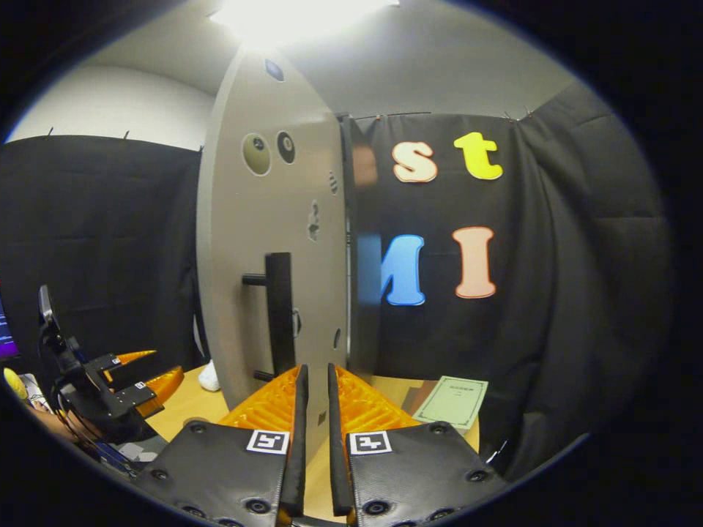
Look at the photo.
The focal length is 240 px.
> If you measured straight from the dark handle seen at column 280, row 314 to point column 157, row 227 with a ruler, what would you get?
50.6 inches or so.
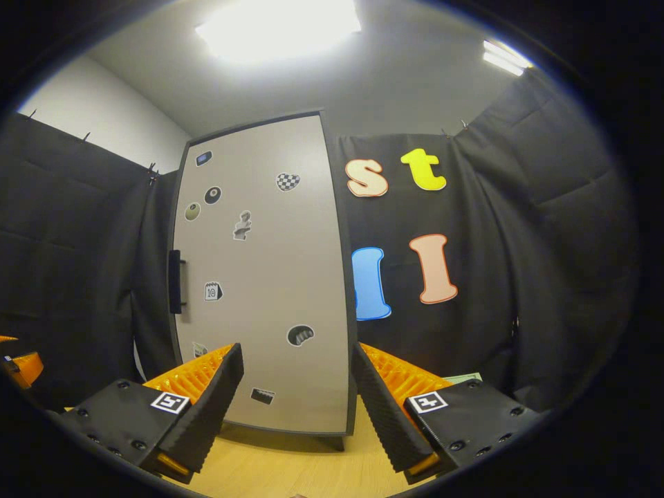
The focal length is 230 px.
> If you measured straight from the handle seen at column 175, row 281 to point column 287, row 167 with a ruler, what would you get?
13.3 inches or so.
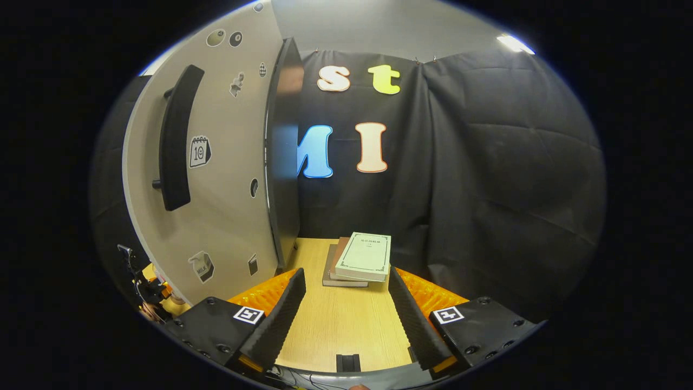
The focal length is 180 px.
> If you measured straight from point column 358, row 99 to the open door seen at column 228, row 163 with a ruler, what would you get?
28.8 inches or so.
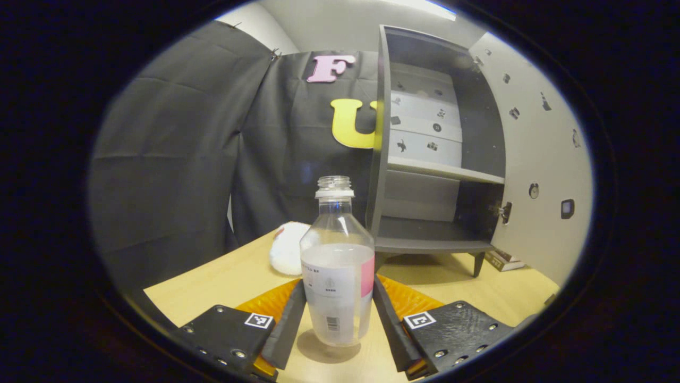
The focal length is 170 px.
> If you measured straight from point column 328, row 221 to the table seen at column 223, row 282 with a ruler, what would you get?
15.4 inches or so.
